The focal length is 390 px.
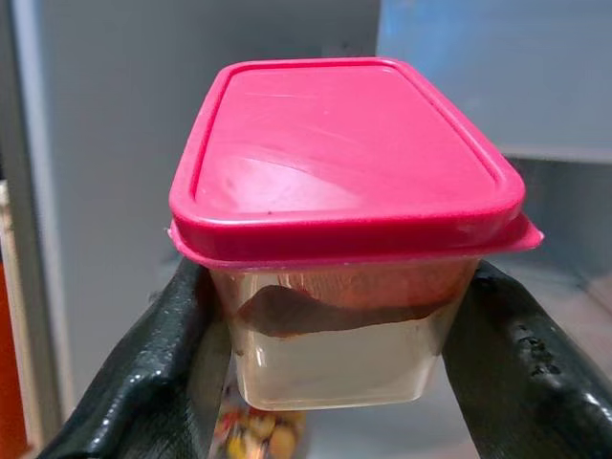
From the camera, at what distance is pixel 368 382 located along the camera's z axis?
0.095m

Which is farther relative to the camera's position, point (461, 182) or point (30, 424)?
point (30, 424)

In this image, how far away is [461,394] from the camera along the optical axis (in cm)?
8.2

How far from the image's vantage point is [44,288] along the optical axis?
0.223 meters

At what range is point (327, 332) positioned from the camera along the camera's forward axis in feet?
0.270

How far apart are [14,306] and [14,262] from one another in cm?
2.5

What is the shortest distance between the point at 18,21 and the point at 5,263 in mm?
122

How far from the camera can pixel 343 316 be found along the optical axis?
0.078 m

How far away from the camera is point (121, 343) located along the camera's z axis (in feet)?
0.203

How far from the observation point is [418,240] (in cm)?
6.0

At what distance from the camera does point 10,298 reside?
208 mm

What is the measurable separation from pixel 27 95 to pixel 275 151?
0.188 metres

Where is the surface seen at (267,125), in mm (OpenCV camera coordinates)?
(-9, -23, 89)

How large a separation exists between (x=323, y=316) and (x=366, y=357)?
0.019 m

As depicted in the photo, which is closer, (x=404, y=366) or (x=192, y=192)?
(x=192, y=192)

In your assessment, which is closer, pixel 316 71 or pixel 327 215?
pixel 327 215

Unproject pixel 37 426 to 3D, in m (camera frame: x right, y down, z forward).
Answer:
(-0.161, 0.122, 0.232)

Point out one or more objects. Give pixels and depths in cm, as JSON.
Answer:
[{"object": "lid", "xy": [336, 142], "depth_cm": 8.3}]
